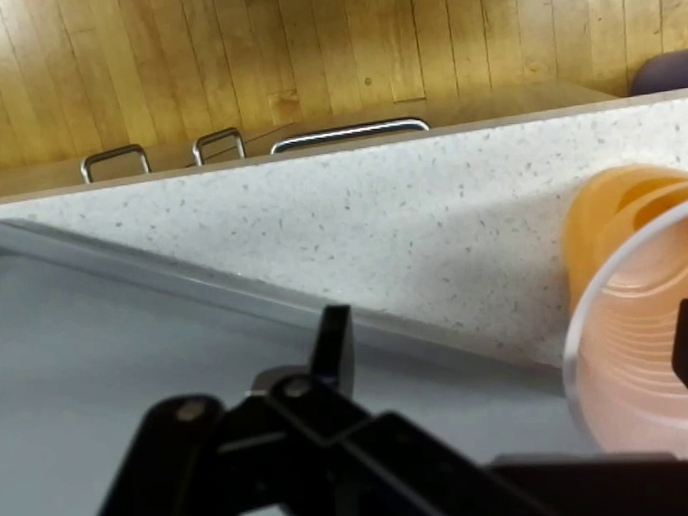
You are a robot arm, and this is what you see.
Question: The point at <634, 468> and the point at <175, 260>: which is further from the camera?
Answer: point at <175, 260>

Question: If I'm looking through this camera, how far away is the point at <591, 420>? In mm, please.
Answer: 152

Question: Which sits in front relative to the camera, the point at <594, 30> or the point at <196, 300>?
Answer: point at <196, 300>

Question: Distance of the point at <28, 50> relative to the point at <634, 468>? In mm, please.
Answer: 1361

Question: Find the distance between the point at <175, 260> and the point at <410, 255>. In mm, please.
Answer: 110

